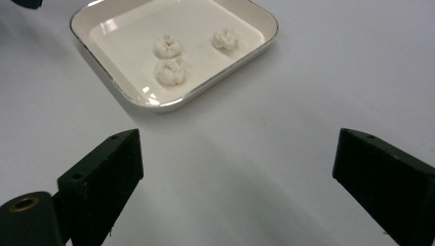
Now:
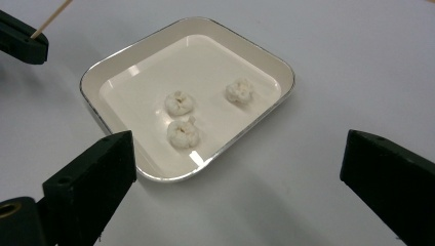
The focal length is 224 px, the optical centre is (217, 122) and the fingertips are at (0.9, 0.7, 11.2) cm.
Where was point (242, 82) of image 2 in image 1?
[229, 30]
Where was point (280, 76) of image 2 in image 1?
[264, 27]
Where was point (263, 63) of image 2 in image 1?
[249, 15]
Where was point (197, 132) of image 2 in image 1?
[184, 72]
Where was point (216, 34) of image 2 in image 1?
out of view
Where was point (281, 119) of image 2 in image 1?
[262, 65]
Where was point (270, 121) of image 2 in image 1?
[252, 67]
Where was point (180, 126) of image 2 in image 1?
[167, 64]
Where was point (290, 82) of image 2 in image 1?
[273, 32]
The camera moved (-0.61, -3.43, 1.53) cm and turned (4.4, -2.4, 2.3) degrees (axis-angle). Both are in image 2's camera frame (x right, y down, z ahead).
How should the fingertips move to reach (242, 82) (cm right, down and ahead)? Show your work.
Match in image 1: (229, 30)
Lens distortion: small
Without the rotation = (229, 30) rotated by (-4.4, 2.4, -2.3) degrees = (235, 49)
Shift in y = 49 - 82 = -33 px
Pixels from centre = 49 - 122 = -73 px
Depth = (focal length * move down - pixels from centre * move ahead) / shift = (224 * (-3.43) - (-73) * 1.53) / (-33) = (-768.32 - (-111.69)) / (-33) = -656.63 / (-33) = 19.9 cm
Right of the camera = (x - centre x) * depth / focal length = (242 - 217) * 19.9 / 224 = 2.2 cm
Down from the camera = (y - centre y) * depth / focal length = (82 - 122) * 19.9 / 224 = -3.6 cm
Offset = (right, down, depth) - fingertips = (2.2, -3.6, 19.9) - (0.9, 0.7, 11.2) = (1.3, -4.3, 8.7) cm
Between the fingers? no
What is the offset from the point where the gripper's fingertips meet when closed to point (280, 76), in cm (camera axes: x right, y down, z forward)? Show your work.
Match in image 1: (264, 27)
Lens distortion: small
Without the rotation = (264, 27) rotated by (-4.4, 2.4, -2.3) degrees = (269, 44)
Shift in y = 44 - 76 = -32 px
Pixels from centre = 44 - 122 = -78 px
Depth = (focal length * move down - pixels from centre * move ahead) / shift = (224 * (-3.43) - (-78) * 1.53) / (-32) = (-768.32 - (-119.34)) / (-32) = -648.98 / (-32) = 20.3 cm
Right of the camera = (x - centre x) * depth / focal length = (280 - 217) * 20.3 / 224 = 5.7 cm
Down from the camera = (y - centre y) * depth / focal length = (76 - 122) * 20.3 / 224 = -4.2 cm
Offset = (right, down, depth) - fingertips = (5.7, -4.2, 20.3) - (0.9, 0.7, 11.2) = (4.8, -4.9, 9.1) cm
Between the fingers? no
